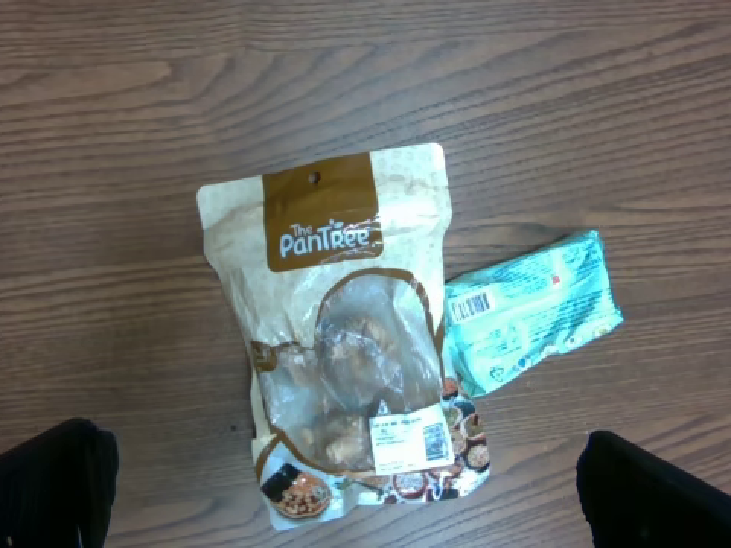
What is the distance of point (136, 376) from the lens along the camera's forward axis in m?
0.31

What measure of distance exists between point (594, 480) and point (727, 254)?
0.36m

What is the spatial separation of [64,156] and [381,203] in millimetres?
198

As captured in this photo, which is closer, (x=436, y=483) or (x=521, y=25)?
(x=436, y=483)

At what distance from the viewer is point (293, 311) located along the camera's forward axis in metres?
0.29

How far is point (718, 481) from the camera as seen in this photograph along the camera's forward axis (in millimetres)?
383

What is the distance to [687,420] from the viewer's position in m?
0.38

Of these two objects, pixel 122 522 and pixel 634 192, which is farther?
pixel 634 192

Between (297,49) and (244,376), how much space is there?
21.5cm

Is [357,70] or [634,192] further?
[634,192]

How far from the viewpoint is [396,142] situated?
32.7 cm

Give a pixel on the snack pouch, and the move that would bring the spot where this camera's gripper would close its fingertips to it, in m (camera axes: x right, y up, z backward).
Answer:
(343, 335), offset (-0.009, -0.003, -0.204)

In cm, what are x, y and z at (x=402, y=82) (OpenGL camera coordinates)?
(2.4, 12.5, -32.6)

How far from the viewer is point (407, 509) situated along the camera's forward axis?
347 millimetres

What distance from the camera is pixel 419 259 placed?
30.9cm

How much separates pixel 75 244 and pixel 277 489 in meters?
0.20

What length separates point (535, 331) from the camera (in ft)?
1.07

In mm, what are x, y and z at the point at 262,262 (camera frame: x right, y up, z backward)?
(-61, 7, -290)
